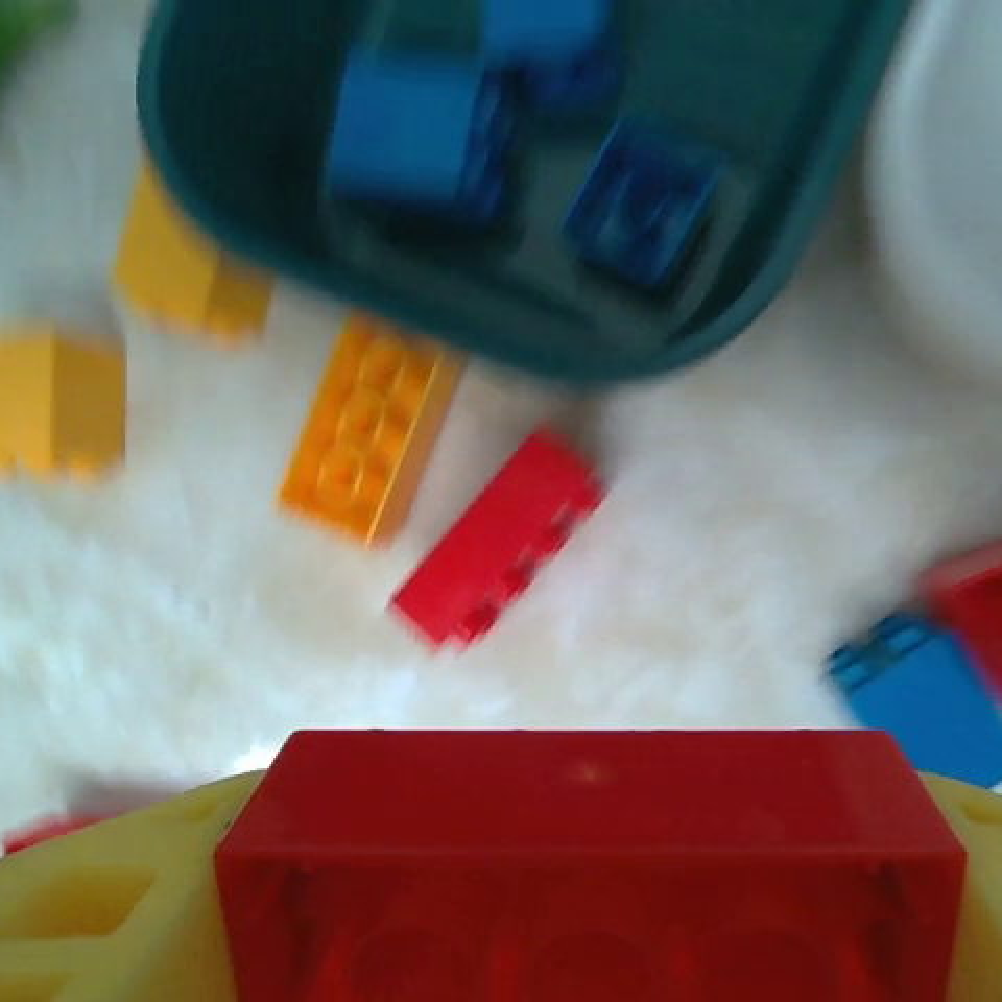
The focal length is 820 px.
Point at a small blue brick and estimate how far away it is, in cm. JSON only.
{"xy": [522, 30], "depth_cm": 21.4}
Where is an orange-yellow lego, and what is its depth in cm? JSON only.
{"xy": [387, 387], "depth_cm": 23.3}
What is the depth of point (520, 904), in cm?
6.8
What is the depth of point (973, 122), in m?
0.23
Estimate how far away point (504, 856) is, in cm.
6.7
